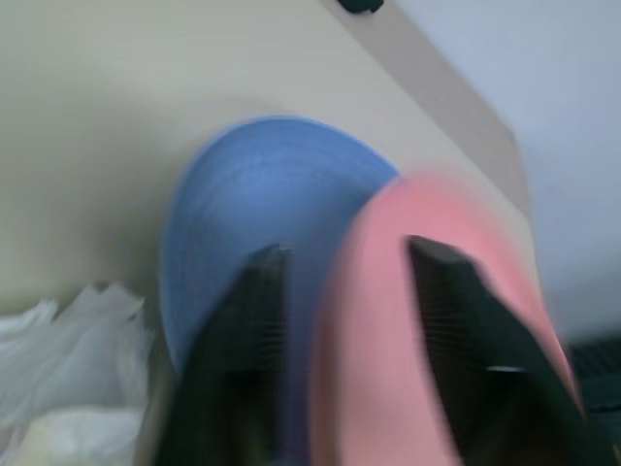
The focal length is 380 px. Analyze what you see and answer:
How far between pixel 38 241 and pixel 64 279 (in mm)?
16

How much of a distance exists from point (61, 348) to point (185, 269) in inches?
1.83

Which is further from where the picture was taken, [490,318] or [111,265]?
[111,265]

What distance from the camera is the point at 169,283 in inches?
5.17

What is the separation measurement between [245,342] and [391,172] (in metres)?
0.21

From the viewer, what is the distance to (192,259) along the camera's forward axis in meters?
0.15

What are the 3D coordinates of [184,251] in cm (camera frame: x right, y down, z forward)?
(-4.6, 0.7, 14.6)

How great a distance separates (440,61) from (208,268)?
0.51 meters

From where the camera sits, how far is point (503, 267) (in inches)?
8.98

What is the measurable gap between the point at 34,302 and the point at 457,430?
12.5 centimetres

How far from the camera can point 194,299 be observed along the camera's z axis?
14.4 centimetres

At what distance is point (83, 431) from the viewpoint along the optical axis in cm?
9.3

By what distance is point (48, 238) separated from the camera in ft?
0.43

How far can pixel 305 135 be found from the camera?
0.717 feet

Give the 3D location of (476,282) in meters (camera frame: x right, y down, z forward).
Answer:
(0.033, 0.010, 0.074)

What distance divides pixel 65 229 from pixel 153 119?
0.07 metres

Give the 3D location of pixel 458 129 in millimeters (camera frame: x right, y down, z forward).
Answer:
(188, -127, 470)

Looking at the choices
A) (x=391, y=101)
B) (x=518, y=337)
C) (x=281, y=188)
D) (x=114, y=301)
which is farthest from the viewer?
(x=391, y=101)

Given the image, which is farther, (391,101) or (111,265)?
(391,101)

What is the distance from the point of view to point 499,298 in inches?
2.84

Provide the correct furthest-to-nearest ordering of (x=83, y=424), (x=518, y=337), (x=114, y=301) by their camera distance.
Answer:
(x=114, y=301) → (x=83, y=424) → (x=518, y=337)

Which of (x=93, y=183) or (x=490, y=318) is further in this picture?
(x=93, y=183)

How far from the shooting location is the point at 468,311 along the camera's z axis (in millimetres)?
69
